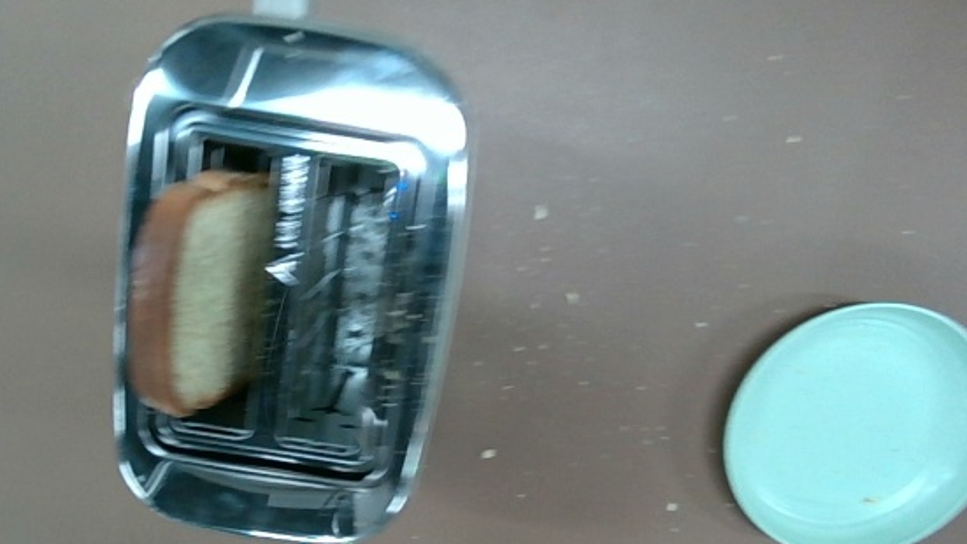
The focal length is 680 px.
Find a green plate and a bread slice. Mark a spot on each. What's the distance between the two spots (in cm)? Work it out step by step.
Green plate: pixel (846, 443), depth ≈ 51.5 cm
Bread slice: pixel (202, 246), depth ≈ 28.4 cm
Offset in the image plane ≈ 43.6 cm
Depth offset = 51.5 − 28.4 = 23.1 cm
Distance = √(offset in the image plane² + depth offset²) = √(43.6² + 23.1²) = 49.3 cm
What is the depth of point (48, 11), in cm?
45.8
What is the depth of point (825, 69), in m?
0.459
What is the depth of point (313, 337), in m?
0.326
